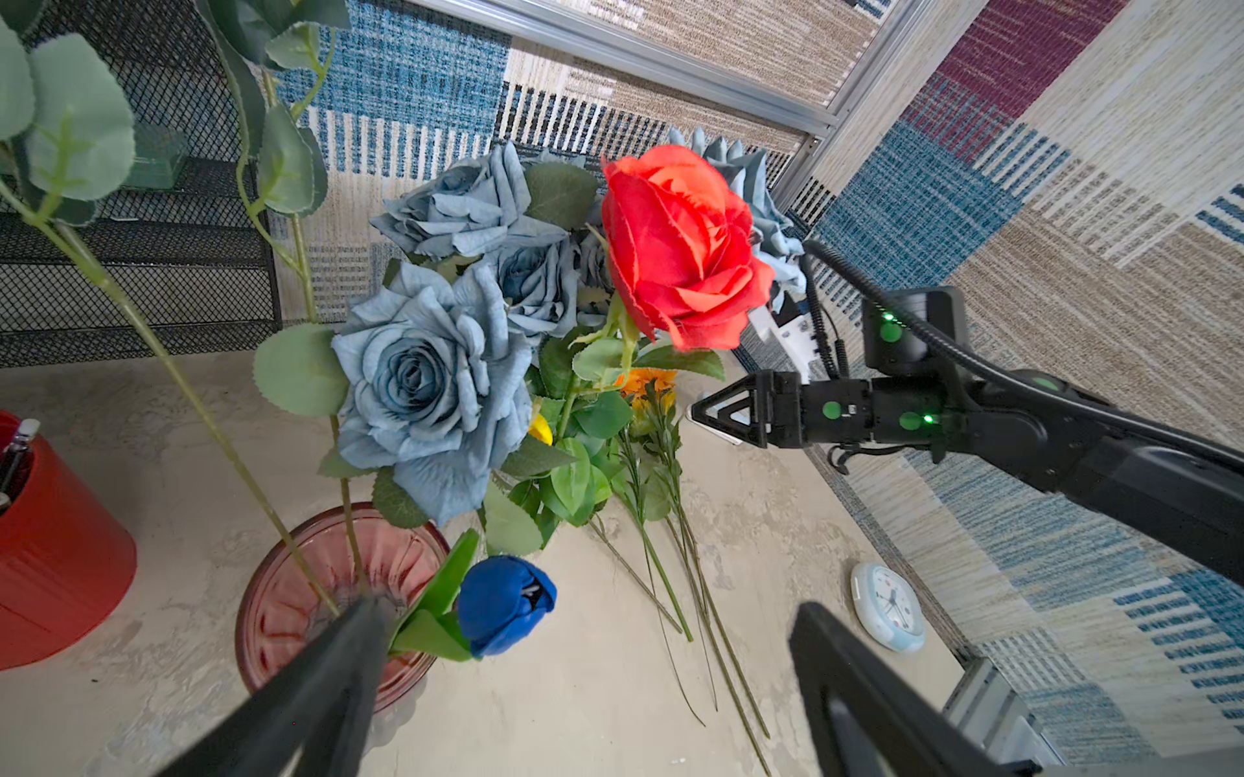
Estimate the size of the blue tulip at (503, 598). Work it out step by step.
Physical span: about 4.0 cm
Opposite edges: (461, 629), (541, 571)
Span in pixels = sqrt((541 - 461)^2 + (629 - 571)^2) = 99 px
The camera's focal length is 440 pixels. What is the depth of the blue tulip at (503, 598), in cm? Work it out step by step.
Distance from the camera = focal length * physical span / span in pixels = 440 * 4.0 / 99 = 17.8 cm
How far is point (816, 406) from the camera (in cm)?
39.1
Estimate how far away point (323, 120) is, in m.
0.421
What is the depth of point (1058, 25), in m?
0.520
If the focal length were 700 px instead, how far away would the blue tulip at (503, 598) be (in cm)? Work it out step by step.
Distance from the camera = focal length * physical span / span in pixels = 700 * 4.0 / 99 = 28.3 cm
